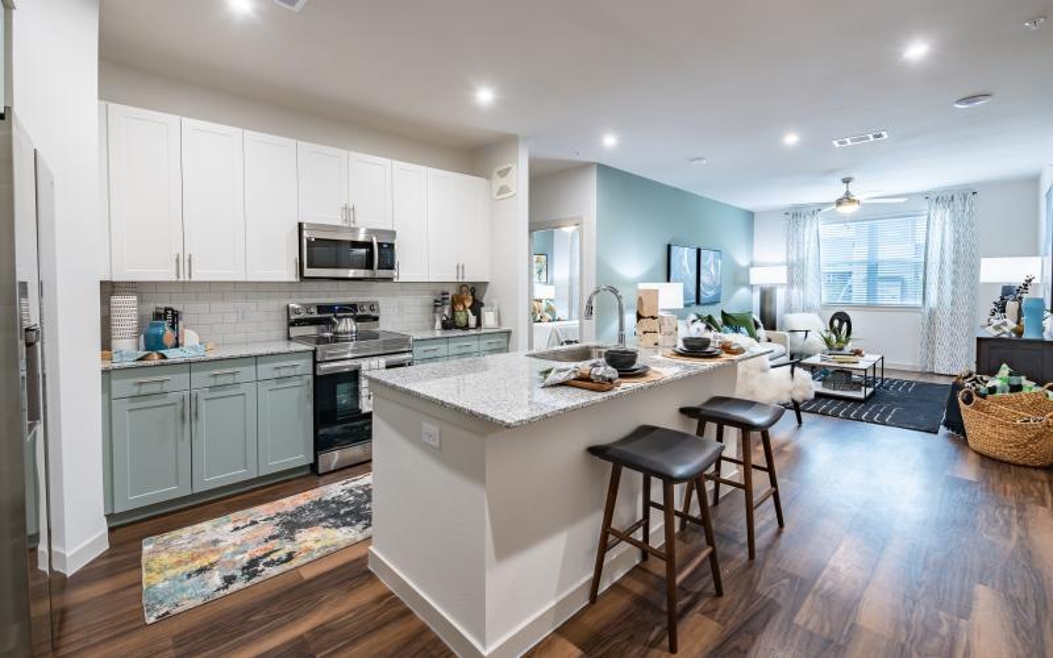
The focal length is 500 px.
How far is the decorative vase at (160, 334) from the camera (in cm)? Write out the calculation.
Opposite edges: (142, 337), (175, 337)
Physical size ≈ 19.6 cm
Size in the image = 175 - 142 = 33 px
Distance from the camera = focal length · physical size / size in the image = 500 · 19.6 / 33 = 297.0 cm
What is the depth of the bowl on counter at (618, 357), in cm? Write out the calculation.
Opposite edges: (603, 356), (638, 356)
Physical size ≈ 15.2 cm
Size in the image = 638 - 603 = 35 px
Distance from the camera = focal length · physical size / size in the image = 500 · 15.2 / 35 = 217.1 cm
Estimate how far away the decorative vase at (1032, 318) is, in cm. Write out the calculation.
Opposite edges: (1033, 297), (1033, 338)
Physical size ≈ 36.6 cm
Size in the image = 338 - 297 = 41 px
Distance from the camera = focal length · physical size / size in the image = 500 · 36.6 / 41 = 446.3 cm
